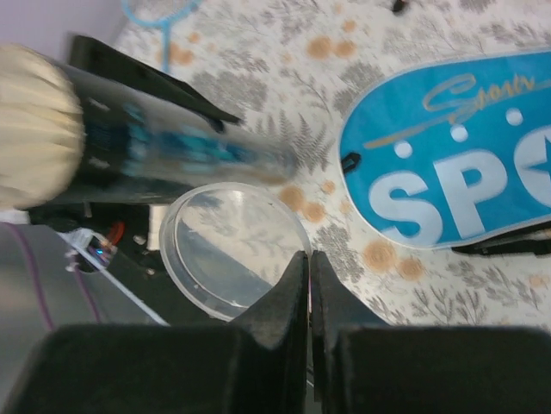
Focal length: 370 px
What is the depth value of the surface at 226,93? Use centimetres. 60.9 centimetres
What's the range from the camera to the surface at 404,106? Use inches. 18.8 inches
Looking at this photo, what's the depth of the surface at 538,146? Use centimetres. 41.1 centimetres
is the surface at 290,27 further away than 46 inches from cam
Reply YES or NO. NO
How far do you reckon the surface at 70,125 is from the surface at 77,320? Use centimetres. 56.1 centimetres
